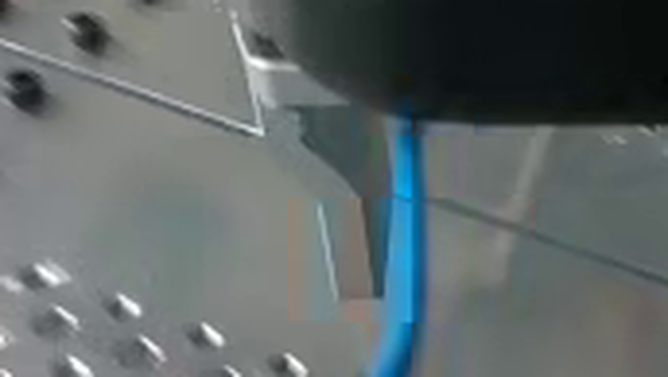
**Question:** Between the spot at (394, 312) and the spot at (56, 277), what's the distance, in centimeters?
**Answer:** 7.6 centimeters.

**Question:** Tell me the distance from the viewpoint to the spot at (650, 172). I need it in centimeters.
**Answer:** 33.0 centimeters.

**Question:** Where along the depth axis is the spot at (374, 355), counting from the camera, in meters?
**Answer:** 0.269 meters.

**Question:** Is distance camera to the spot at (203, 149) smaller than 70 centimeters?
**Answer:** Yes.

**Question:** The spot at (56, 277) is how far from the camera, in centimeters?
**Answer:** 27.8 centimeters.

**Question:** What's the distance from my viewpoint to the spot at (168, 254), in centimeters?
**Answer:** 28.6 centimeters.

